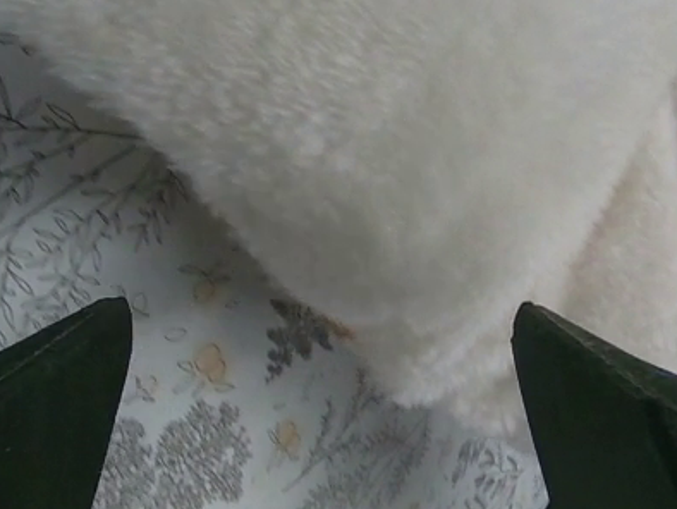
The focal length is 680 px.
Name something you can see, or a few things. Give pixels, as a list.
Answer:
- cushion (445, 76)

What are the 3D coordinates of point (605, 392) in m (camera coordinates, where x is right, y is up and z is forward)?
(0.040, -0.020, 0.101)

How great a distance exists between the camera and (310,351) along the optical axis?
281mm

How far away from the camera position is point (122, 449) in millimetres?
213

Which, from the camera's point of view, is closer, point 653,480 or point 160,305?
point 653,480

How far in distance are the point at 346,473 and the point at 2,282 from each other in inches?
7.53

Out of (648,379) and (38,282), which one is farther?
(38,282)

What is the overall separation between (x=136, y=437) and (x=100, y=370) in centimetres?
9.7

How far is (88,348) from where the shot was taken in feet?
0.399

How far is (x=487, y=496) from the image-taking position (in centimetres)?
45.1

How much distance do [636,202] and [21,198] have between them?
17.9 centimetres

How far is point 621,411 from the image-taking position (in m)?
0.096

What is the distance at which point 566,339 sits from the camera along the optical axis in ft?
0.388

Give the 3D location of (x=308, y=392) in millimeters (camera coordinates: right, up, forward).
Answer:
(-13, -58, 284)

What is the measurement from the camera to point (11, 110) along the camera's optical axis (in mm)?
169

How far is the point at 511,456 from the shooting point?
1.558 feet

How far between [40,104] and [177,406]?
10.8 cm

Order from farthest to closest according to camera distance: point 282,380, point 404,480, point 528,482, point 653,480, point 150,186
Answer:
point 528,482 → point 404,480 → point 282,380 → point 150,186 → point 653,480
